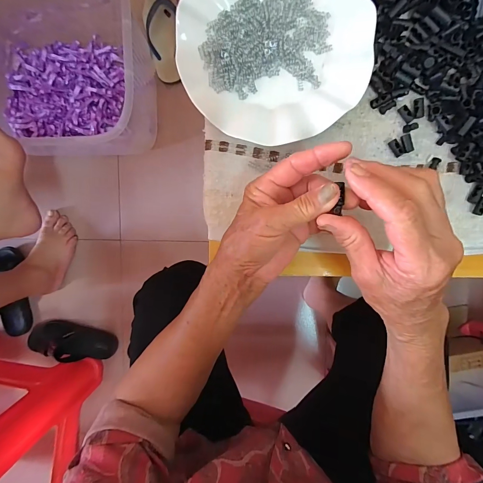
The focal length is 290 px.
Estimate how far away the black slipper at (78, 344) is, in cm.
83.7
